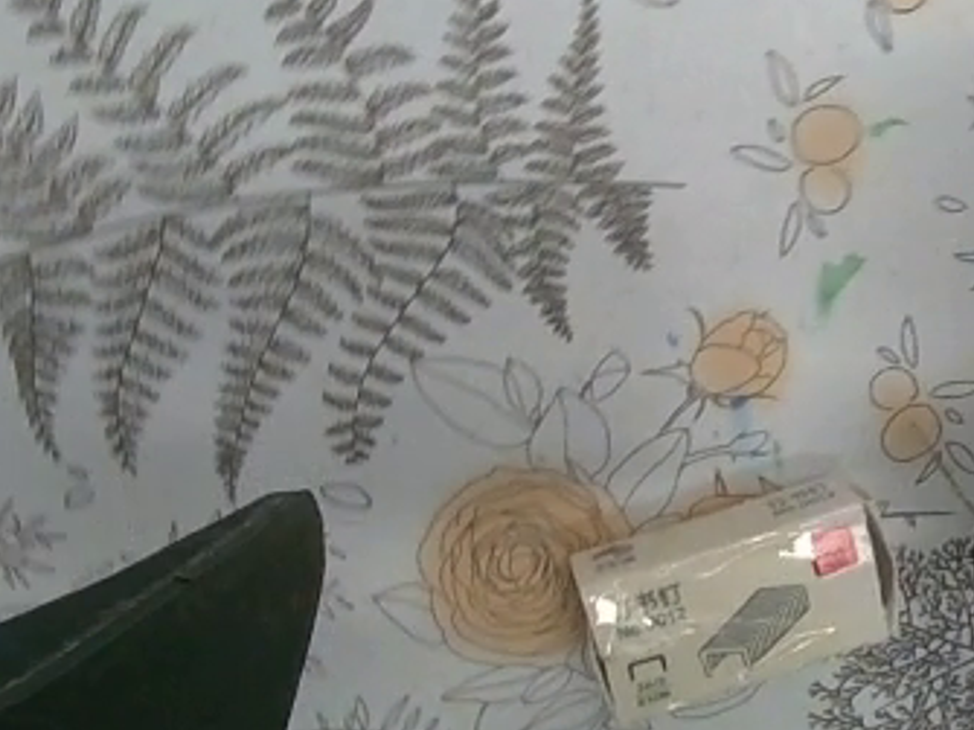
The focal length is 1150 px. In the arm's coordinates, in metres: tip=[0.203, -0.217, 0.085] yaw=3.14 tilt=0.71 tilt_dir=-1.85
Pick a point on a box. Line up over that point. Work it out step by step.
Box: pixel (705, 606)
Going straight down, the gripper lands at: (573, 419)
Offset right in the picture: about 0.021 m
Offset up in the picture: about -0.031 m
Picture right, in the arm's axes = (cos(yaw), sin(yaw)) = (cos(3.14), sin(3.14)) = (-1.000, 0.002)
Picture up, in the arm's axes = (-sin(yaw), cos(yaw)) = (-0.002, -1.000)
Move = offset right * picture right + offset up * picture up = 0.021 * (-1.000, 0.002) + (-0.031) * (-0.002, -1.000) = (-0.021, 0.031) m
Goal = tip + move = (0.203, -0.217) + (-0.021, 0.031) = (0.182, -0.186) m
Distance to move = sqrt((-0.021)^2 + 0.031^2) = 0.037 m
Lined up already (within 0.02 m)? 0.037 >= 0.02, so no
